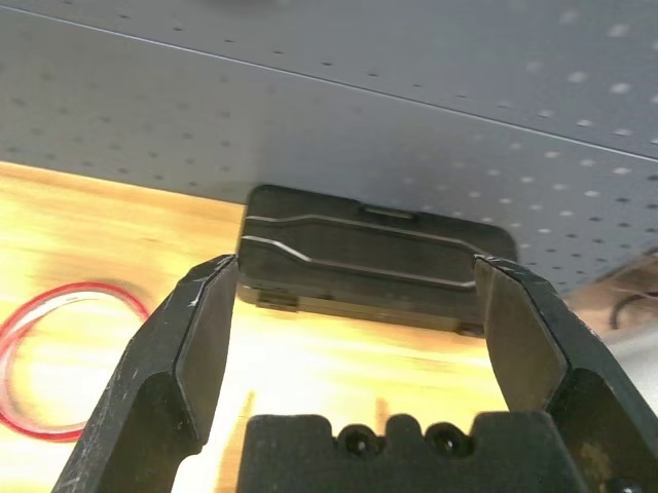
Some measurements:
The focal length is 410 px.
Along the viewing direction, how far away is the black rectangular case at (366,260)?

Estimated at 266 mm.

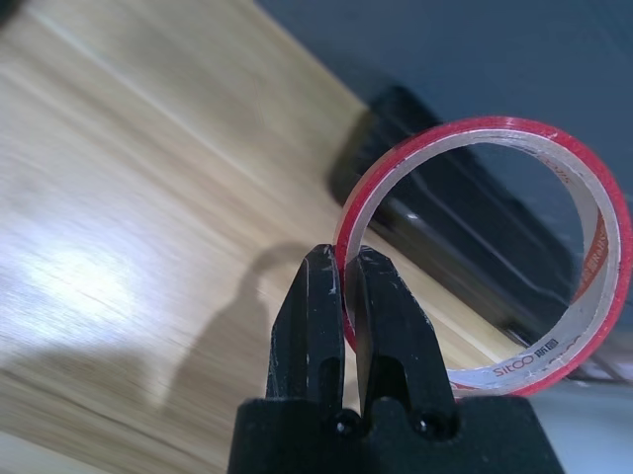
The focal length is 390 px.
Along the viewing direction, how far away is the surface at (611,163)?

Estimated at 229 mm.

